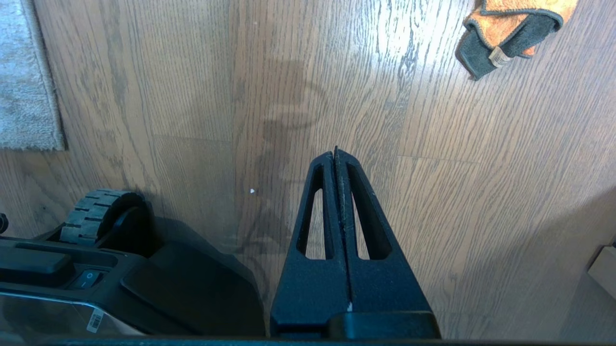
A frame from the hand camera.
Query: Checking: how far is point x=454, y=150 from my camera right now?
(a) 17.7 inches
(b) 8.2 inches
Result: a
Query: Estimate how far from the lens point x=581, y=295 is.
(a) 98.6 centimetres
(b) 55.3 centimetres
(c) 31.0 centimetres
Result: b
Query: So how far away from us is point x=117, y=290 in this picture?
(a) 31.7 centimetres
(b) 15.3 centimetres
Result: a
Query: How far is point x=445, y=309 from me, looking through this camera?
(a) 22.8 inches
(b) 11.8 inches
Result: a
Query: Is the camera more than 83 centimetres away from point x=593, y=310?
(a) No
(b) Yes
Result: a
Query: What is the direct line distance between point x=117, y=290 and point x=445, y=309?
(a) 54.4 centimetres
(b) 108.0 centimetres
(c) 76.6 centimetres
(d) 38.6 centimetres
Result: a
